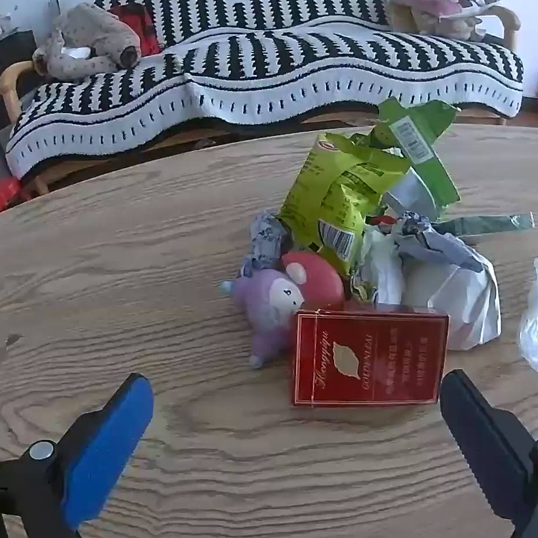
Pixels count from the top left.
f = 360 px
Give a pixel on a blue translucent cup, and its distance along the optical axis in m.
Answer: This image doesn't seem to have a blue translucent cup in it.
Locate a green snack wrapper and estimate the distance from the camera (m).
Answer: (x=336, y=190), 0.211 m
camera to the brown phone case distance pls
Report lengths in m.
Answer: There isn't a brown phone case in this view.
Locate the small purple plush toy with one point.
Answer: (x=271, y=306)
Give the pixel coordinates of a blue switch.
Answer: I can't find the blue switch in this picture.
